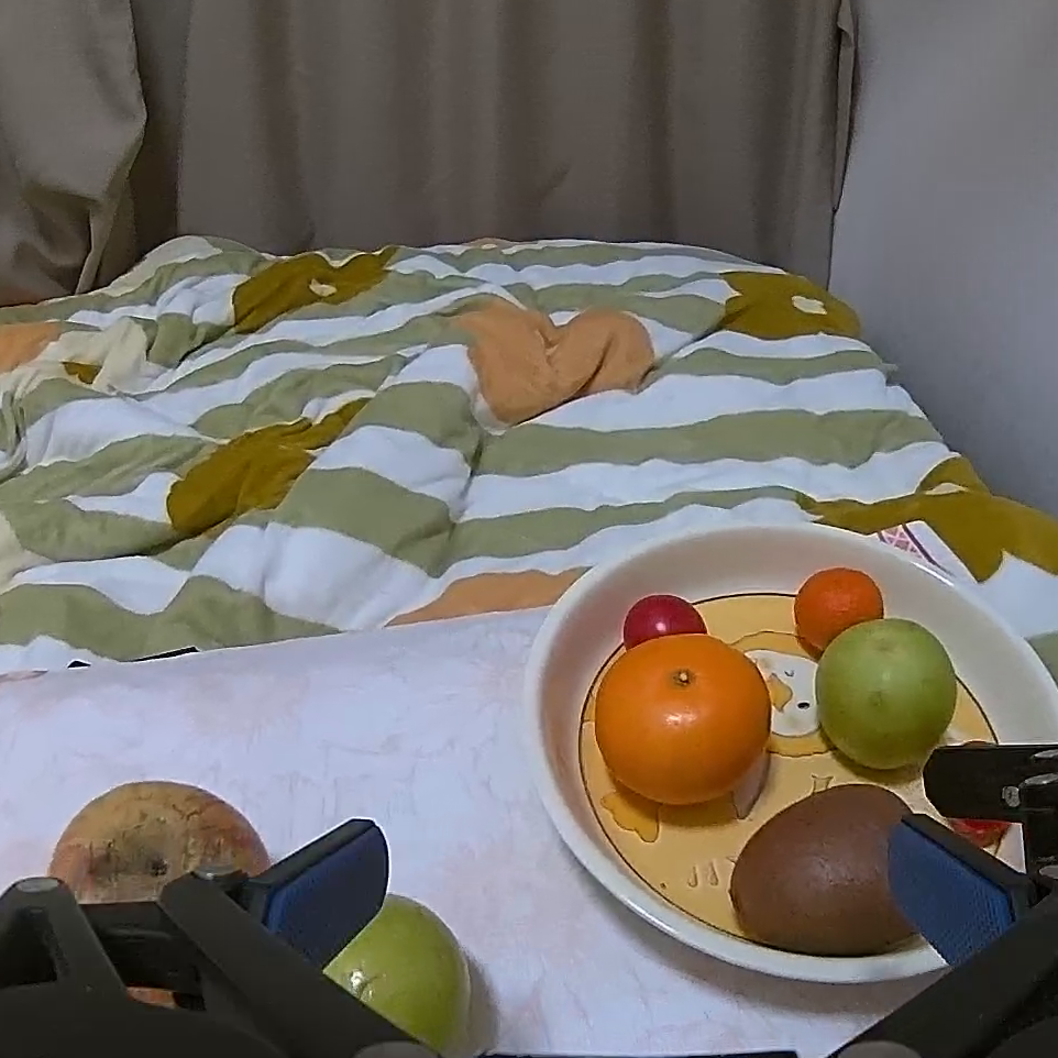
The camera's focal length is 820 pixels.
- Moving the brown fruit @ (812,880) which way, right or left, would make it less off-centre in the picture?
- left
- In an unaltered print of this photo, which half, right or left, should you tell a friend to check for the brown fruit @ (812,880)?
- right
